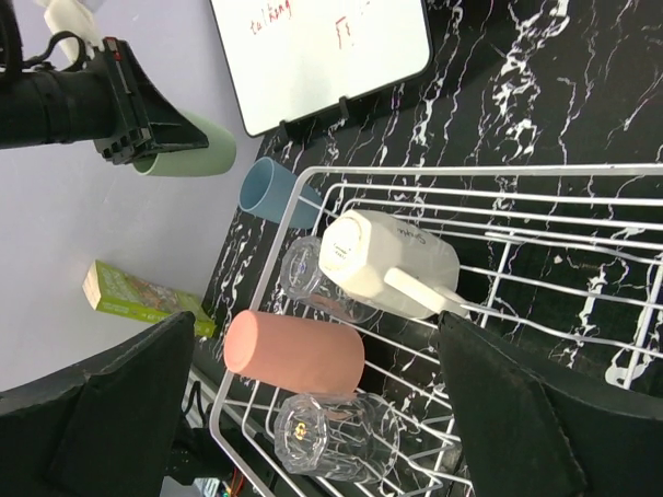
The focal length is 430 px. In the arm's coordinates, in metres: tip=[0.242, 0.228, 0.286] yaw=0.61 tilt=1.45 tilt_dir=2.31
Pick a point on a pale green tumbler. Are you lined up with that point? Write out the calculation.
Pale green tumbler: at (214, 159)
Where the gripper would land if lowered straight down: (585, 419)
Offset right in the picture ≈ -0.236 m
Offset up in the picture ≈ 0.288 m
Picture right, in the arm's axes = (cos(yaw), sin(yaw)) = (cos(0.61), sin(0.61)) = (0.820, 0.573)
Picture up, in the arm's axes = (-sin(yaw), cos(yaw)) = (-0.573, 0.820)
Move = offset right * picture right + offset up * picture up = -0.236 * (0.820, 0.573) + 0.288 * (-0.573, 0.820) = (-0.359, 0.101) m
Target = tip + move = (0.242, 0.228) + (-0.359, 0.101) = (-0.117, 0.329) m
Length of the move = sqrt((-0.359)^2 + 0.101^2) = 0.373 m
Lined up (within 0.02 m)? 0.373 >= 0.02, so no
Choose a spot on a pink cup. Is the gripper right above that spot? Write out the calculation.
Pink cup: at (297, 355)
Where the gripper would land if lowered straight down: (585, 419)
Offset right in the picture ≈ -0.198 m
Offset up in the picture ≈ 0.073 m
Picture right, in the arm's axes = (cos(yaw), sin(yaw)) = (cos(0.61), sin(0.61)) = (0.820, 0.573)
Picture up, in the arm's axes = (-sin(yaw), cos(yaw)) = (-0.573, 0.820)
Move = offset right * picture right + offset up * picture up = -0.198 * (0.820, 0.573) + 0.073 * (-0.573, 0.820) = (-0.204, -0.054) m
Target = tip + move = (0.242, 0.228) + (-0.204, -0.054) = (0.038, 0.174) m
Length of the move = sqrt((-0.204)^2 + (-0.054)^2) = 0.211 m
Lined up (within 0.02 m)? 0.211 >= 0.02, so no
